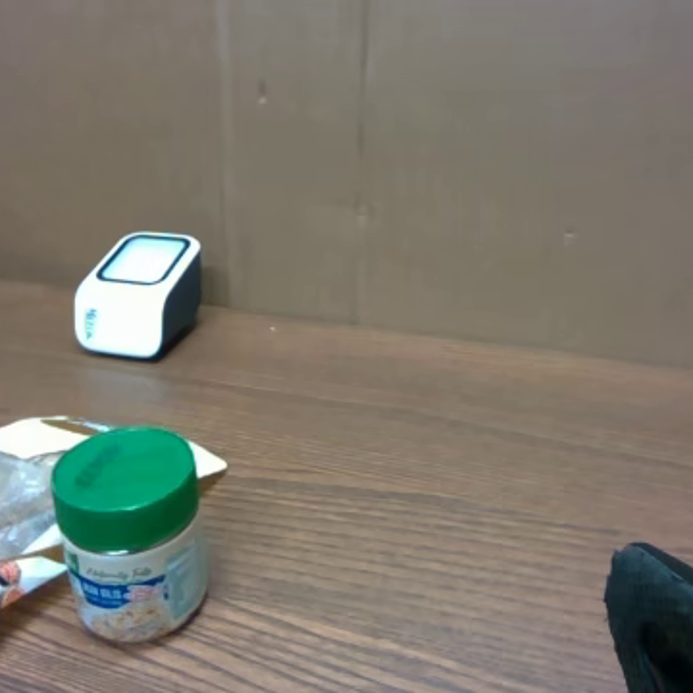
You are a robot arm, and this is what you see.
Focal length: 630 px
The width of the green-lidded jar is 0.060 m.
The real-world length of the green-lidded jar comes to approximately 0.100 m.
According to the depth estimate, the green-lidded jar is 0.287 m from the camera.
